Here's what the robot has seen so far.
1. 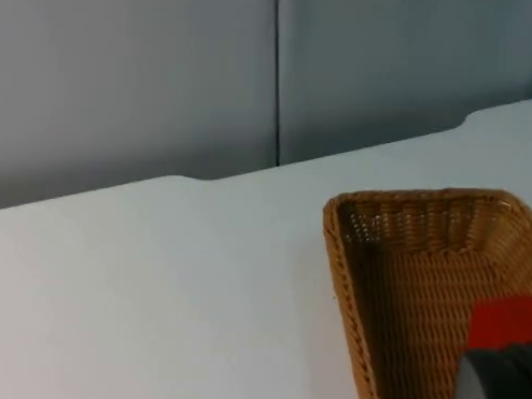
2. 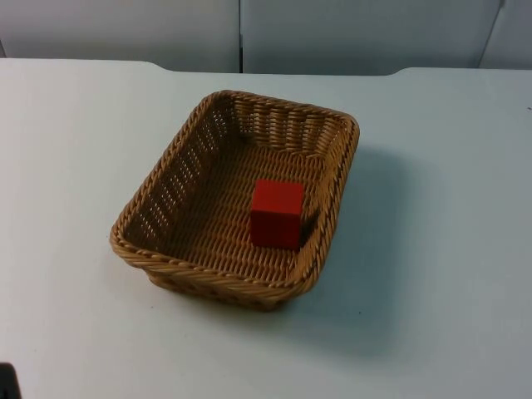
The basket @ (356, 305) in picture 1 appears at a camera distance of 0.541 metres.
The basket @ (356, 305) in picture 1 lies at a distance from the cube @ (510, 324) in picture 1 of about 0.120 metres.
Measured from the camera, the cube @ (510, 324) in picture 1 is 0.524 metres away.
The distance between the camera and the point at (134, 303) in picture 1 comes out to 0.623 metres.
